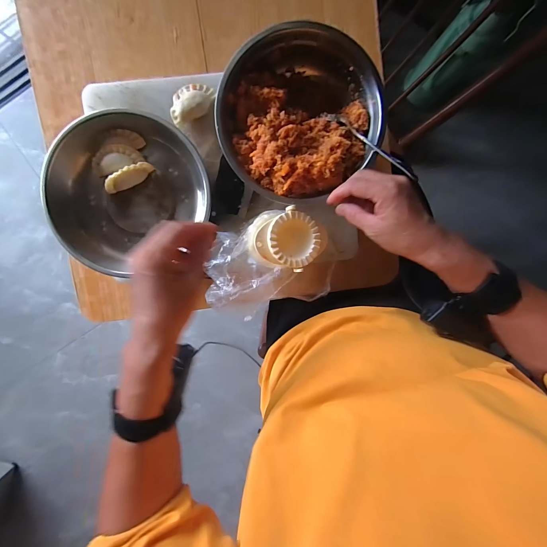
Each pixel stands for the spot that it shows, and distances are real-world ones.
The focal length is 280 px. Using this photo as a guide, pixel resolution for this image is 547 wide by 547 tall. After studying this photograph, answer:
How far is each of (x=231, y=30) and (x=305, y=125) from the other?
0.697 ft

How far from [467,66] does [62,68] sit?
939 millimetres

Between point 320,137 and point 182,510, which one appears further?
point 320,137

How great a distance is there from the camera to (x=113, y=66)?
1.438 ft

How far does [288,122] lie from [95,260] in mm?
345

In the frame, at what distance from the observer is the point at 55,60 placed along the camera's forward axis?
0.440 m

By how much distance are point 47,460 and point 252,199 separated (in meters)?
1.400

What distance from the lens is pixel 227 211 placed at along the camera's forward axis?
43.9cm

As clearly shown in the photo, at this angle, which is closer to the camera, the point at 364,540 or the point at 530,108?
the point at 364,540

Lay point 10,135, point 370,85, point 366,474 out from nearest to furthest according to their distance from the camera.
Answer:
point 366,474 < point 370,85 < point 10,135

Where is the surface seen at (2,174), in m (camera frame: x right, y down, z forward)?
(-0.956, -0.351, 0.978)

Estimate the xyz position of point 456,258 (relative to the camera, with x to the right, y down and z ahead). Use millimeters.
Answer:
(190, -15, 287)

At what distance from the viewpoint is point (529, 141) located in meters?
0.753

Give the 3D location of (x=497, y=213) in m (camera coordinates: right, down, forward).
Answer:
(0.705, -0.189, 0.873)

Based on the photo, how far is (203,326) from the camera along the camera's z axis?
3.356ft

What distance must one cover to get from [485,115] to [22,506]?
2159 millimetres

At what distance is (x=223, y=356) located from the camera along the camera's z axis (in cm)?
106.5

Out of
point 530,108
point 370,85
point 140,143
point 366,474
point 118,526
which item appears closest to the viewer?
point 366,474

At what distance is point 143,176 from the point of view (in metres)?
0.426

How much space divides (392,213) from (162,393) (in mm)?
296

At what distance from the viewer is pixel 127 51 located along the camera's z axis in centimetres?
43.7

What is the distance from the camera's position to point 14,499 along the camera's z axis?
1.062 m
